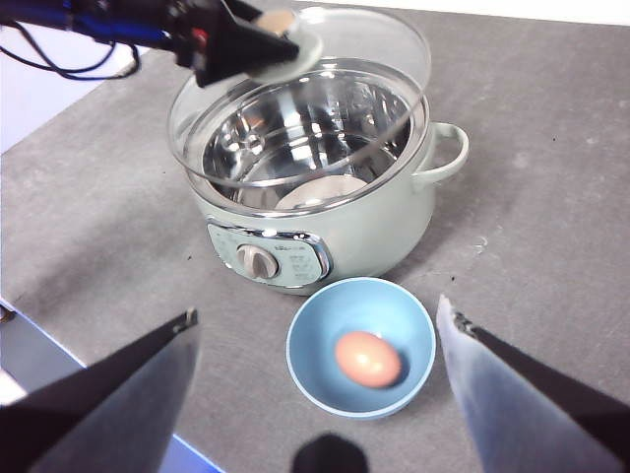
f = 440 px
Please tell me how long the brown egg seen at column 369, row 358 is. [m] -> 0.059 meters
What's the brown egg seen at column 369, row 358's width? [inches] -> 1.6 inches
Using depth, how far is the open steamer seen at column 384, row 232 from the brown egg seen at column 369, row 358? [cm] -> 10.7 centimeters
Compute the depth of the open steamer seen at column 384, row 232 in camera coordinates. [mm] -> 385 millimeters
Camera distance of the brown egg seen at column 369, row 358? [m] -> 0.363 meters
